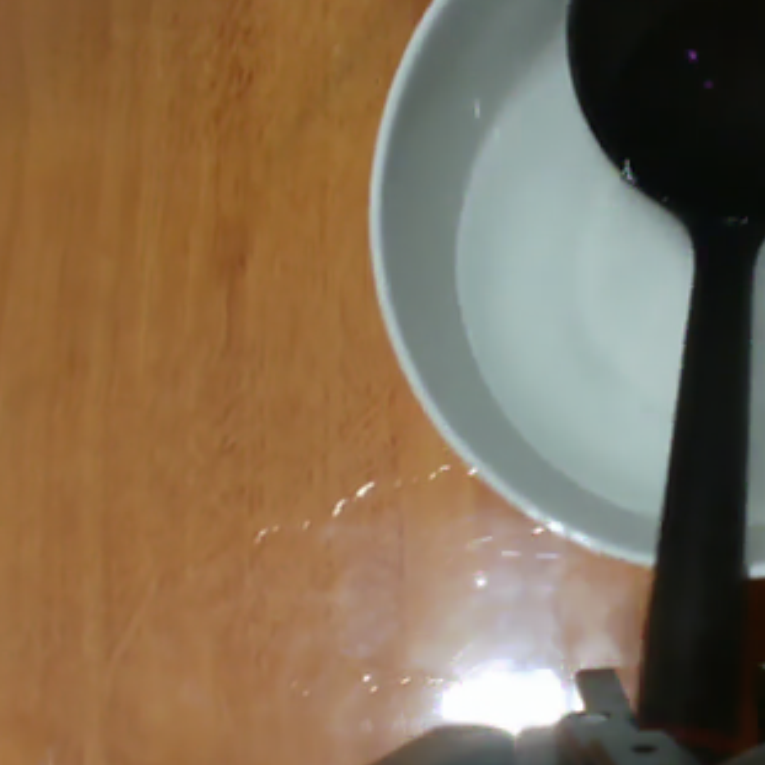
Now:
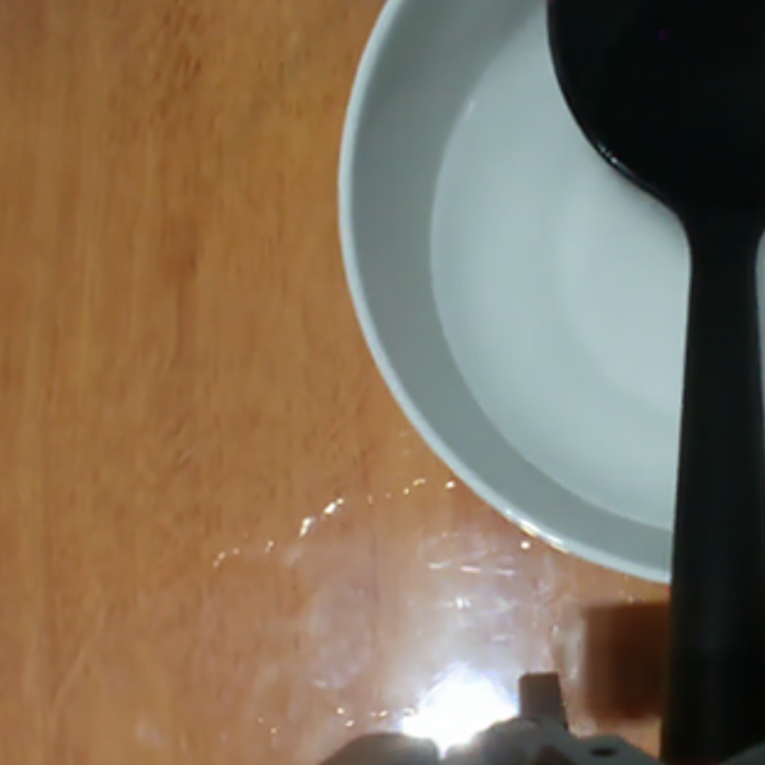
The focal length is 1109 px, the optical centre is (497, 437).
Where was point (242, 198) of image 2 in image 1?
[287, 202]
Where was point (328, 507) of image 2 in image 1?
[359, 491]
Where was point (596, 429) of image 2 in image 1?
[605, 423]
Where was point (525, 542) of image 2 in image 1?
[536, 527]
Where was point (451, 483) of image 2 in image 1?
[472, 470]
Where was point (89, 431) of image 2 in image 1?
[145, 415]
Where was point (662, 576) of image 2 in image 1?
[649, 564]
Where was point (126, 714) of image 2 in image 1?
[174, 674]
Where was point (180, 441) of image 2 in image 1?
[227, 426]
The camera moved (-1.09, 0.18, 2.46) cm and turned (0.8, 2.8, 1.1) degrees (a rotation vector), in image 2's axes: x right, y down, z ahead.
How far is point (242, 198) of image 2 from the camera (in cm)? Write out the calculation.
Match in image 1: (287, 202)
Lens distortion: small
Corrected for the turn = (287, 202) rotated by (-0.8, -2.8, -1.1) degrees = (227, 220)
Disparity in y = 220 - 198 = 22 px
Pixels from centre = 220 - 437 = -217 px
Depth = (focal length × move down - pixels from centre × move ahead) / disparity = (1109 × 0.18 - (-217) × 2.46) / 22 = (199.62 - (-533.82)) / 22 = 733.44 / 22 = 33.3 cm
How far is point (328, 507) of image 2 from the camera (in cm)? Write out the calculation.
Match in image 1: (359, 491)
Lens distortion: small
Corrected for the turn = (359, 491) rotated by (-0.8, -2.8, -1.1) degrees = (305, 510)
Disparity in x = 305 - 328 = -23 px
Pixels from centre = 305 - 497 = -192 px
Depth = (focal length × move right - pixels from centre × move ahead) / disparity = (1109 × (-1.09) - (-192) × 2.46) / (-23) = (-1208.81 - (-472.32)) / (-23) = -736.49 / (-23) = 32.0 cm
